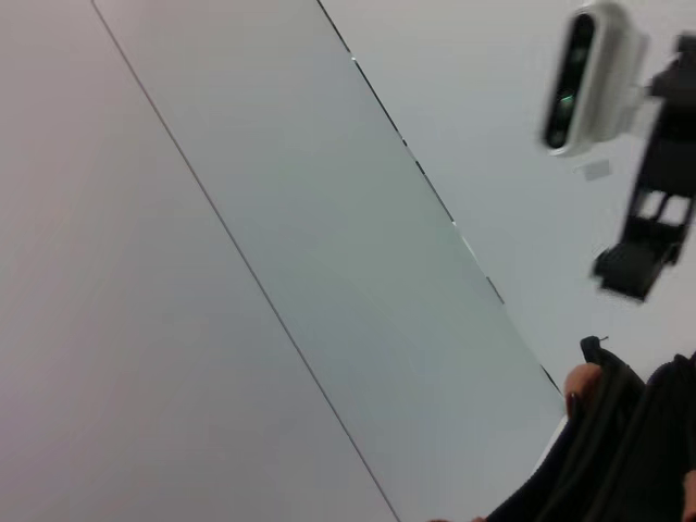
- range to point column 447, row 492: 64.9 cm
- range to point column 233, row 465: 49.0 cm
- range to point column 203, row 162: 59.3 cm
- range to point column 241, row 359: 53.6 cm
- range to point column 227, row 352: 52.8 cm
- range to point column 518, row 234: 86.2 cm
